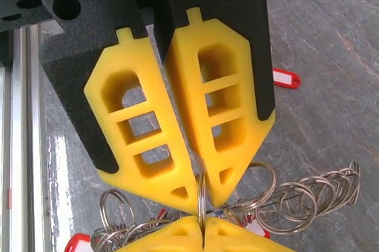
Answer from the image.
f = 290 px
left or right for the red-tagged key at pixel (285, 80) right
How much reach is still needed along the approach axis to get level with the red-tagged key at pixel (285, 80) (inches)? 11
